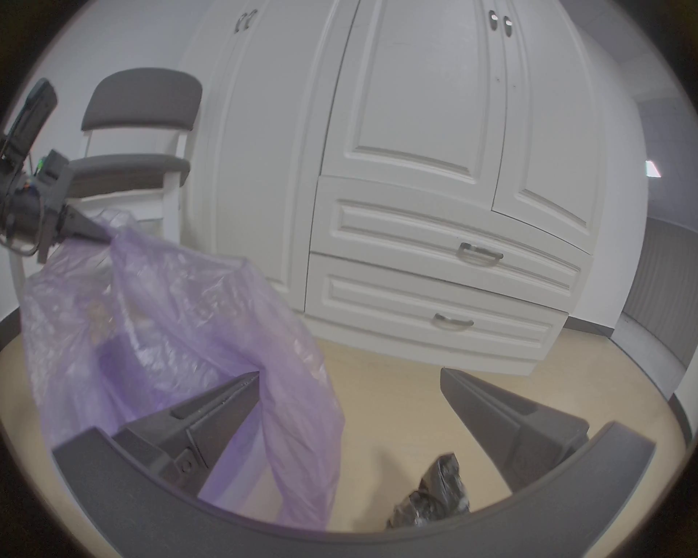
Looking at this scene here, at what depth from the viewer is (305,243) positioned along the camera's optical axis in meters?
0.460

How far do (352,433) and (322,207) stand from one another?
0.486 metres

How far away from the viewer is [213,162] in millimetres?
433

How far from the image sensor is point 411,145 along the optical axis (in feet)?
1.113

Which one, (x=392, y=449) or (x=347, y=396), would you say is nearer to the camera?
(x=392, y=449)

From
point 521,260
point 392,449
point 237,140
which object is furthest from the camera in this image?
point 237,140

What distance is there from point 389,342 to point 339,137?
537 mm

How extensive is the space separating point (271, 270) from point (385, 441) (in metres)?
0.495

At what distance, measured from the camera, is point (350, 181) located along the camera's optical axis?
0.386m

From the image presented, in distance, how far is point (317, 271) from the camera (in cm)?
47.8

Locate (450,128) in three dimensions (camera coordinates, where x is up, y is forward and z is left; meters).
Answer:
(0.324, 0.307, -0.217)

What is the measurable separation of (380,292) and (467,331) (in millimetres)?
262

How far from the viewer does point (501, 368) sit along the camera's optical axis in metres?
0.464

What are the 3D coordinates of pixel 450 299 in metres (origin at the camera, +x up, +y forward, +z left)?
(-0.048, 0.427, -0.247)

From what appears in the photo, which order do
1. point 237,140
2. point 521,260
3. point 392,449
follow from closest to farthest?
point 392,449, point 521,260, point 237,140

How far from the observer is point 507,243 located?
0.351m

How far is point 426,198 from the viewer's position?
0.364 m

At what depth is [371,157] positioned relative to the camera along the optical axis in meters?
0.364

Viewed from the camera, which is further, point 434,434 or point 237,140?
point 237,140

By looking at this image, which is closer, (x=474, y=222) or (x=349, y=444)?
(x=349, y=444)

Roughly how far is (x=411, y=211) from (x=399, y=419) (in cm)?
44.7

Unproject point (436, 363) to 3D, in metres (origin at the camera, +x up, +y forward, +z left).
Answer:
(-0.252, 0.505, -0.260)

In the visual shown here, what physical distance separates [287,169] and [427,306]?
0.483 m
